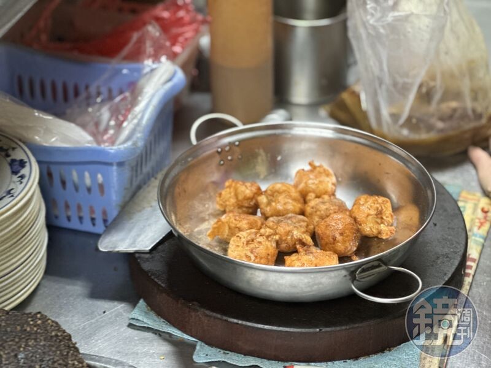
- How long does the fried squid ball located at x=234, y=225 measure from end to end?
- 5.1 centimetres
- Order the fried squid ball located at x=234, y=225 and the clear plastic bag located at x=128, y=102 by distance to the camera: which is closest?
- the fried squid ball
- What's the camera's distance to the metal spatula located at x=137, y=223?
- 99.7 centimetres
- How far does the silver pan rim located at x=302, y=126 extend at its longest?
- 26.2 centimetres
